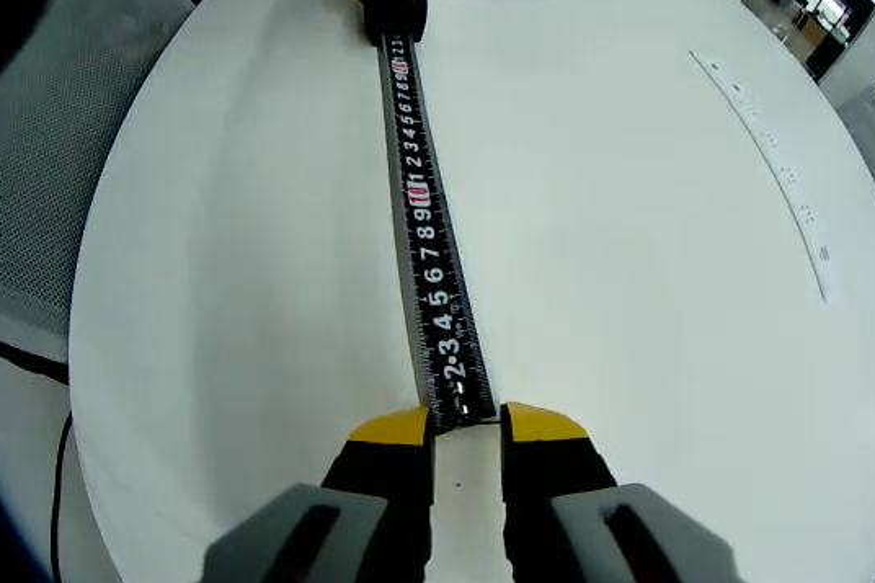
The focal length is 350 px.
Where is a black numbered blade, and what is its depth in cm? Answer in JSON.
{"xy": [438, 306], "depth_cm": 13.6}
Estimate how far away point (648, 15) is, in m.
0.305
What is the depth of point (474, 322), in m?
0.137
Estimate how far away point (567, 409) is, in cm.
13.3
